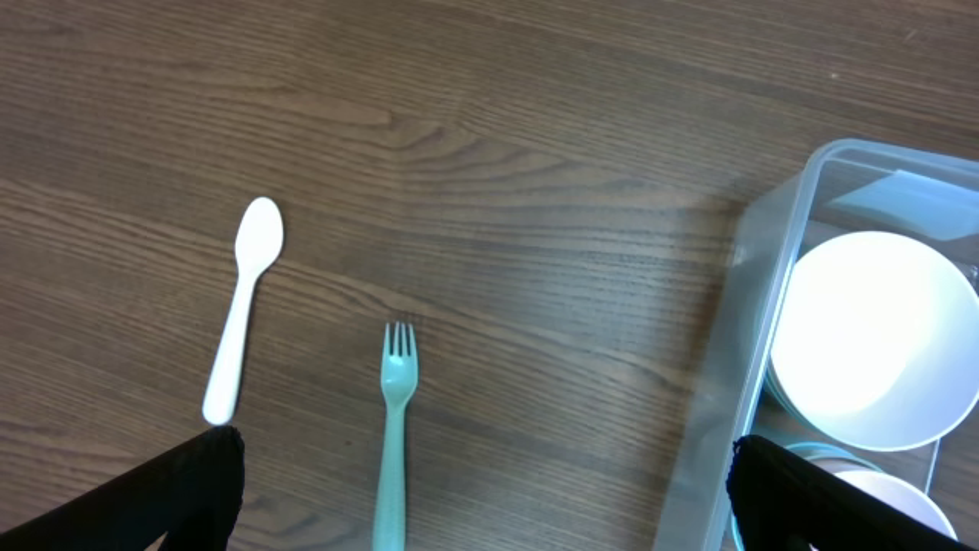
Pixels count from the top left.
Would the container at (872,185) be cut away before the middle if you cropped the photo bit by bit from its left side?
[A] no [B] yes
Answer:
A
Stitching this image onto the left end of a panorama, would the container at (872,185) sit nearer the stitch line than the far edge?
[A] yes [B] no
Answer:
A
